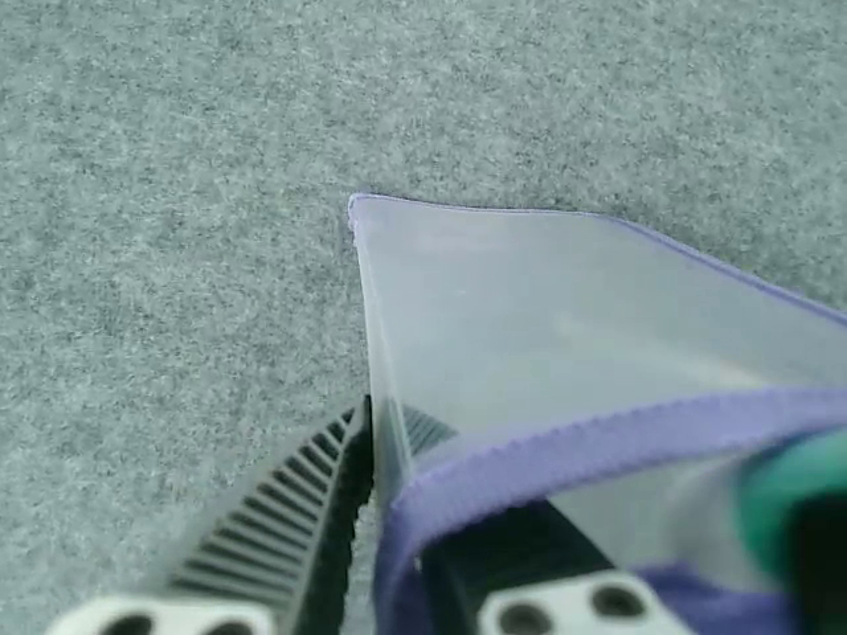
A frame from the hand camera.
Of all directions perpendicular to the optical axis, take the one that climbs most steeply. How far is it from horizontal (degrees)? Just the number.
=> 13
